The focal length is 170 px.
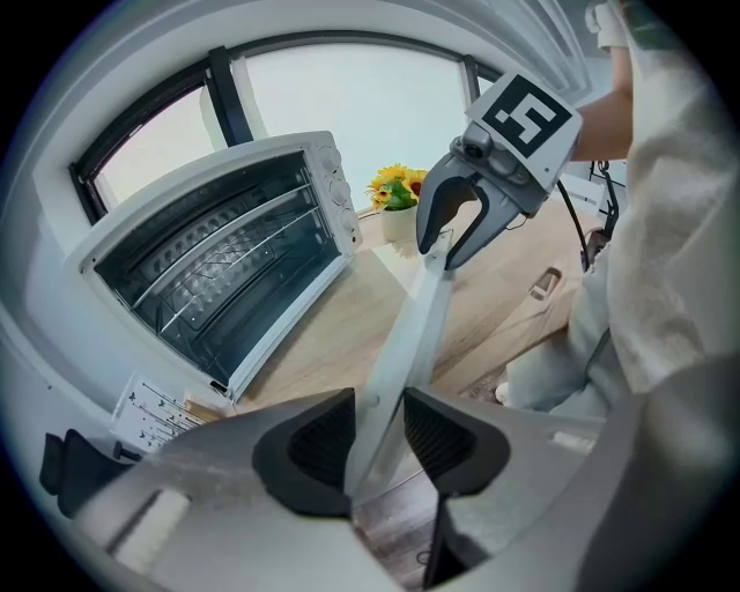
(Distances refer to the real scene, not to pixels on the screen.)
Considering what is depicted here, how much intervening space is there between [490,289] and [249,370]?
38.1cm

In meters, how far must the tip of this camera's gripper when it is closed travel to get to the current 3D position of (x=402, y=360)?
0.018

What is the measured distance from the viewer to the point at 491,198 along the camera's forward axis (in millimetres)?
135

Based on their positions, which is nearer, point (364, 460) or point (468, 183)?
point (364, 460)

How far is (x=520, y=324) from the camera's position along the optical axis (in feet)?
0.622

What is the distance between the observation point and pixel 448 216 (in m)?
0.199

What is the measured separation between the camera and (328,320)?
27.7 centimetres

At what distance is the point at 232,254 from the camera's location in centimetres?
36.0

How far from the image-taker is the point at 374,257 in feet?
1.291

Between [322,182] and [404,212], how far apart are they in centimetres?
19.2

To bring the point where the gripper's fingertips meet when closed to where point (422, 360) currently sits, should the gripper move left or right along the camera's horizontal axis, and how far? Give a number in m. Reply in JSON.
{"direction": "right", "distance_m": 0.027}

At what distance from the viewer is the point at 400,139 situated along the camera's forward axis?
2.745 feet

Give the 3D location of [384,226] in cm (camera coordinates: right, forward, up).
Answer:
(2.5, 41.7, 18.4)

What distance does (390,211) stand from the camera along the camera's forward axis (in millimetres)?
385

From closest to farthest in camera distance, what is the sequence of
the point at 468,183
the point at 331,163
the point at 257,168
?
the point at 468,183, the point at 257,168, the point at 331,163

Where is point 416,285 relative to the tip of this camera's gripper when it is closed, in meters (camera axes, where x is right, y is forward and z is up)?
(0.033, 0.057, 0.067)

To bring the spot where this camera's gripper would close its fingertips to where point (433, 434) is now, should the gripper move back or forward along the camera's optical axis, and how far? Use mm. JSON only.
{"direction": "back", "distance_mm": 44}

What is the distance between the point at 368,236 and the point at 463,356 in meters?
0.416

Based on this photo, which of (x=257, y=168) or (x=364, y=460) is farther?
(x=257, y=168)

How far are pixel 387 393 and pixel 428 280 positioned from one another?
11.0 cm

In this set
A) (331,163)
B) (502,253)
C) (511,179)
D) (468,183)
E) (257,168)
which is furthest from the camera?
(502,253)

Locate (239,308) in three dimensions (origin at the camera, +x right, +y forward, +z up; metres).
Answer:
(-0.328, 0.364, -0.021)

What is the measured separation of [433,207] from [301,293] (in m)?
0.259

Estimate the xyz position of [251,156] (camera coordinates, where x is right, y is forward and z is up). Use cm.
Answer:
(-15.5, 15.6, 18.1)

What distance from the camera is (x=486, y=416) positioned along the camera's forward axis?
0.171 feet

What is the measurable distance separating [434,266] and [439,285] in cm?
3.2

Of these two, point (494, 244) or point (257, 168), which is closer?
point (257, 168)
